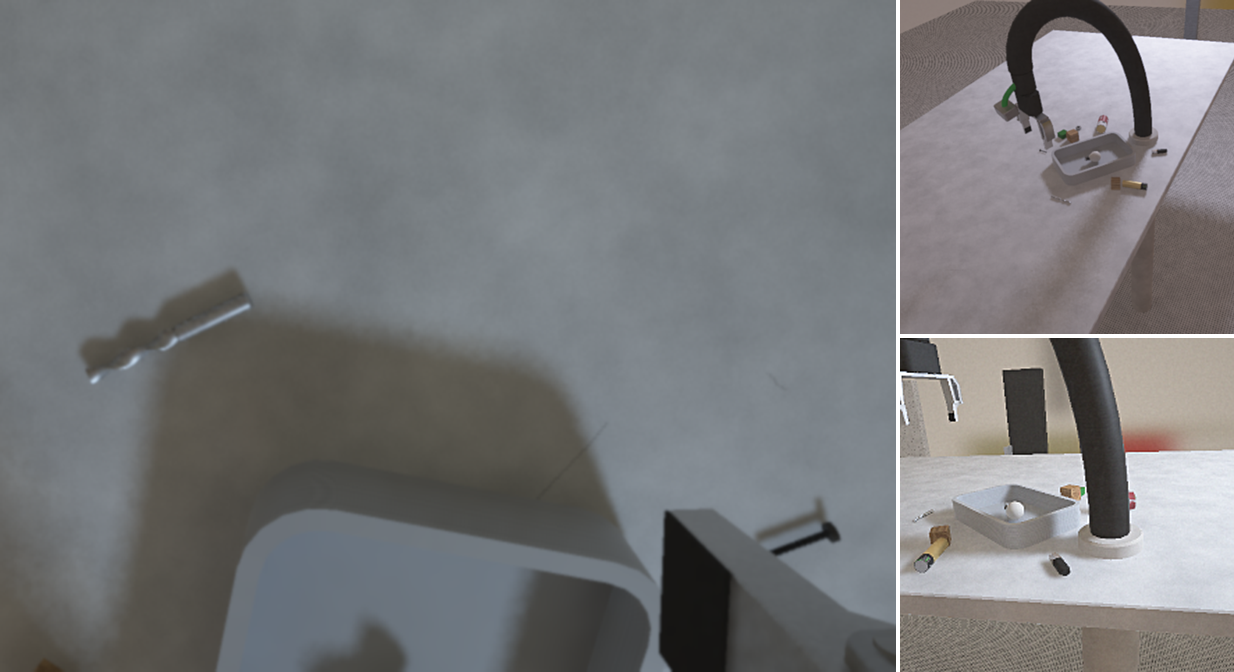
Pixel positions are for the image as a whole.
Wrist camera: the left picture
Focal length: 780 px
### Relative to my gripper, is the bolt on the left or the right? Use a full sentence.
Horizontally, the bolt is offset from the gripper to the right.

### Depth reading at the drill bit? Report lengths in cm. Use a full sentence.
The picture puts the drill bit at a depth of 26.1 cm.

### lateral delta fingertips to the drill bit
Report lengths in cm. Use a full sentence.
The lateral move that lines the hand up with the drill bit is 5.0 cm to the left.

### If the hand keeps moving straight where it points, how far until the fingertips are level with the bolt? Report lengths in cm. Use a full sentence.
The bolt lies ahead of the gripper tips, along the gripper axis, by 16.7 cm.

